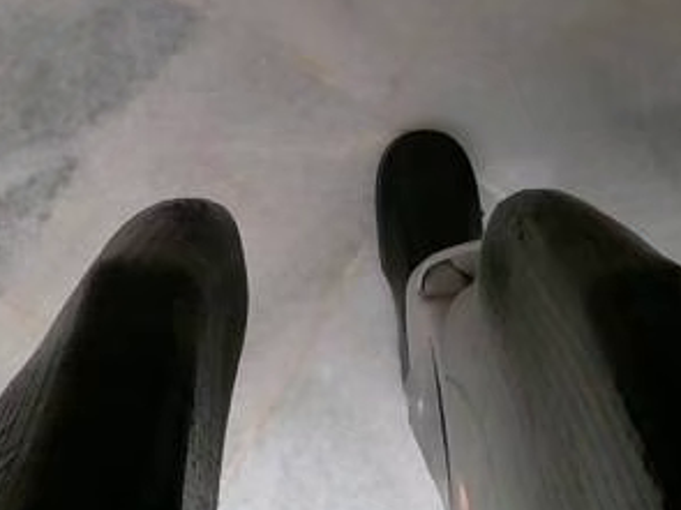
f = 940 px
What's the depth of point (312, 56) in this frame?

65.3 centimeters

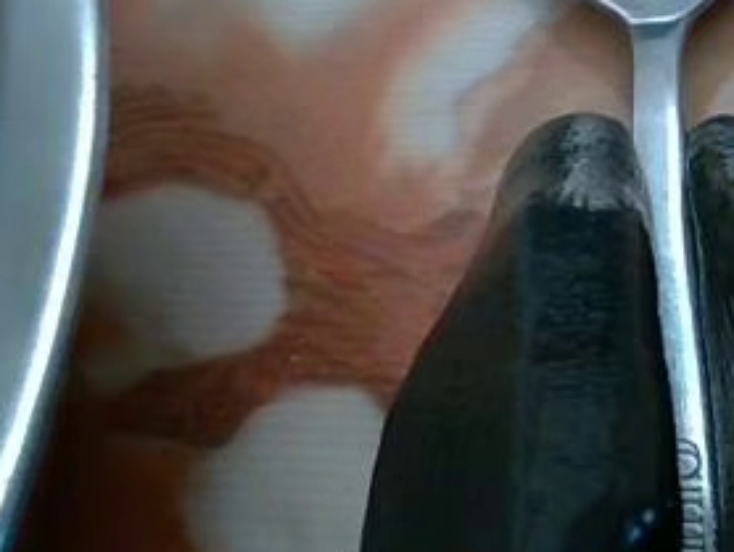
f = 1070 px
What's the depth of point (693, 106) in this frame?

9.9 centimeters

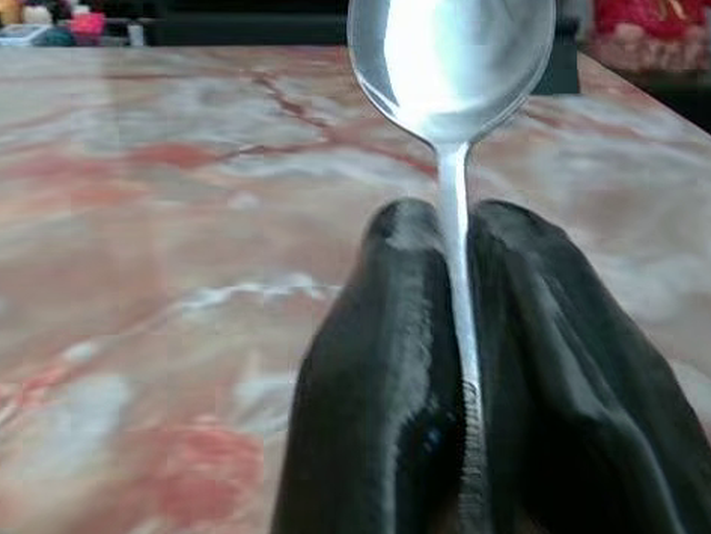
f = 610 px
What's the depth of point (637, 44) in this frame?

137.2 centimeters

